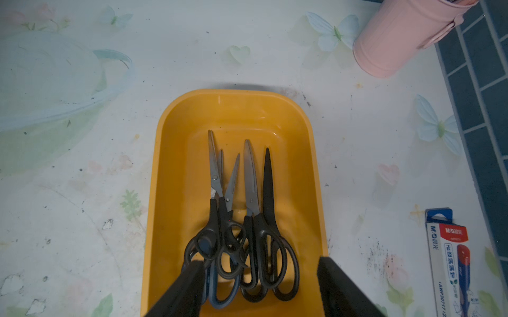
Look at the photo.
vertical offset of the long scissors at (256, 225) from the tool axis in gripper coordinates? Down by 70 mm
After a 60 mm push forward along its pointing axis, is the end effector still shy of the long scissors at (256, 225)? Yes
